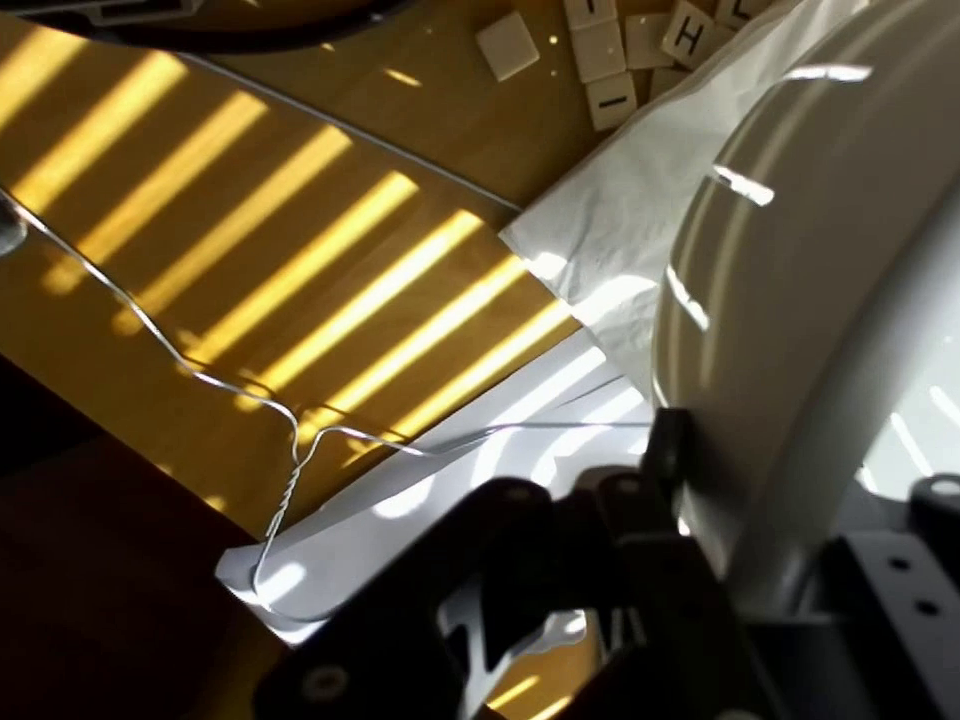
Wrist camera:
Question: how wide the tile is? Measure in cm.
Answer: 1.9 cm

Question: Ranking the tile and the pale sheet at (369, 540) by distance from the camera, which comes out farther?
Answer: The pale sheet

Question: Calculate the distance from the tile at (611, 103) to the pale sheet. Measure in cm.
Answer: 23.3 cm

